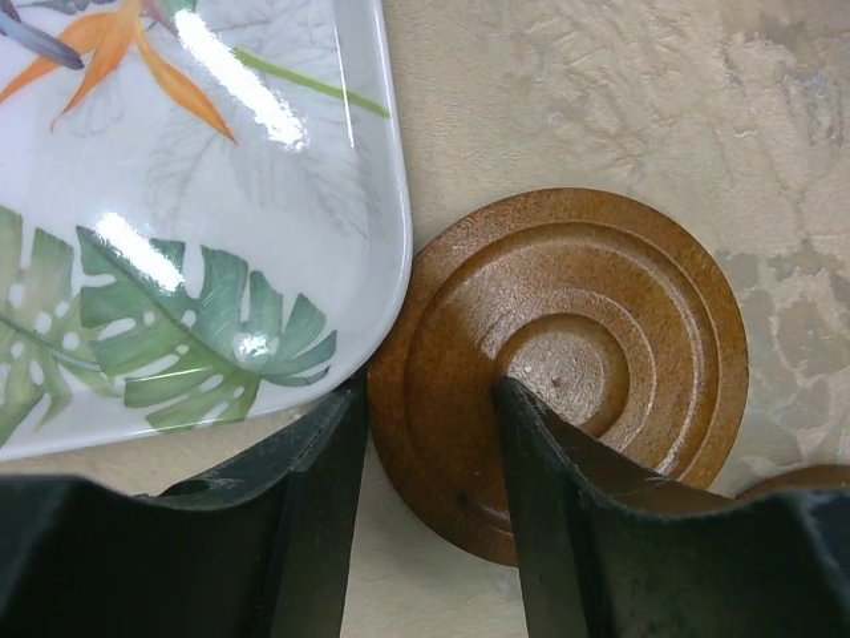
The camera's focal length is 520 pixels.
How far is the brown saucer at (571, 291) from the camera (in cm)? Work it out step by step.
True size: about 11.1 cm
Opposite edges: (373, 437), (731, 291)
Size in pixels = sqrt((731 - 373)^2 + (437 - 291)^2) = 387 px
Distance = focal length * true size / size in pixels = 520 * 11.1 / 387 = 14.9 cm
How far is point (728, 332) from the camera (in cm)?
15.0
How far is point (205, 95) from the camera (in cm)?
13.2
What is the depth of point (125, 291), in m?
0.14
